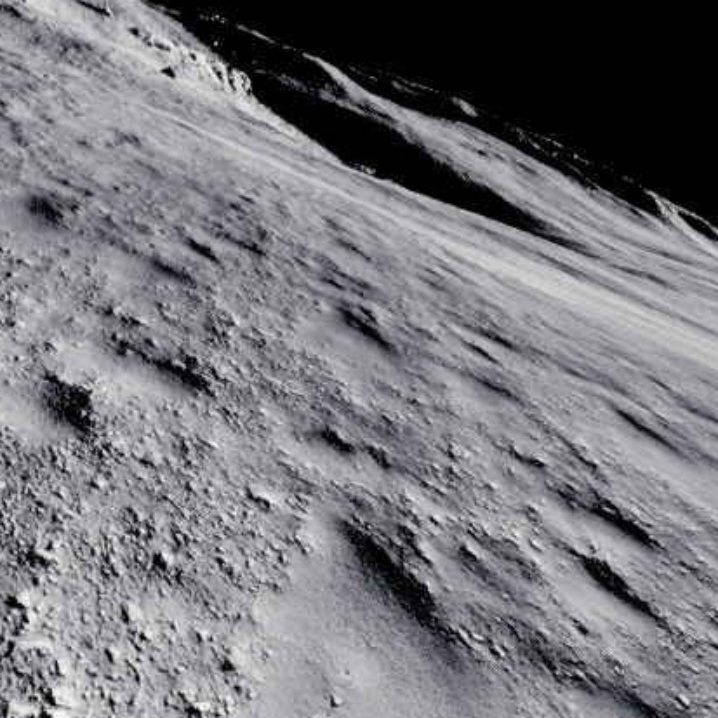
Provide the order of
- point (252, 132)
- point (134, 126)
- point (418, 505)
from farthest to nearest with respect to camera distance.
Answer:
point (252, 132)
point (134, 126)
point (418, 505)

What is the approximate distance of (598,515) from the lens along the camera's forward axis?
207 inches

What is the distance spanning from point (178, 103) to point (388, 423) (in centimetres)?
5480

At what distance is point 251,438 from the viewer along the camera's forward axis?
4.09 metres

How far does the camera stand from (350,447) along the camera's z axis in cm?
456

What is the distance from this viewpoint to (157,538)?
2.92 m

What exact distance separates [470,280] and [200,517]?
10.5m

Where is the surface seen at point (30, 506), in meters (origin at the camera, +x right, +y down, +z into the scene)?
(-1.69, 0.76, 2.73)

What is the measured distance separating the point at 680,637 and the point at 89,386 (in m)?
4.48

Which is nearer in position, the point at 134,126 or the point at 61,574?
the point at 61,574

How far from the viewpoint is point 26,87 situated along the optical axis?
39.4 ft

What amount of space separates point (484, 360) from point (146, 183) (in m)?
6.20

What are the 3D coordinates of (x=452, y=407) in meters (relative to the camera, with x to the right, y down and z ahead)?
(0.97, 0.51, 6.05)

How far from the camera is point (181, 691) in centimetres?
229

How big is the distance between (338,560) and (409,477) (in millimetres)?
1309

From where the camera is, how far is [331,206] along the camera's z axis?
49.3ft

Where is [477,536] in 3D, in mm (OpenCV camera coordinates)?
(841, 1284, 4196)

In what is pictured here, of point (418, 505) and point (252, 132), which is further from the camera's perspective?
point (252, 132)

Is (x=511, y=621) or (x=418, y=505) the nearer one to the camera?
(x=511, y=621)

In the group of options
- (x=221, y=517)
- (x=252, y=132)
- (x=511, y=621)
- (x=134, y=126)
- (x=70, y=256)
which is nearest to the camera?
(x=221, y=517)

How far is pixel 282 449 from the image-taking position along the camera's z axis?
4.14 m

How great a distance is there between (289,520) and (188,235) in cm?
529

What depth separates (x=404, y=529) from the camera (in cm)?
391
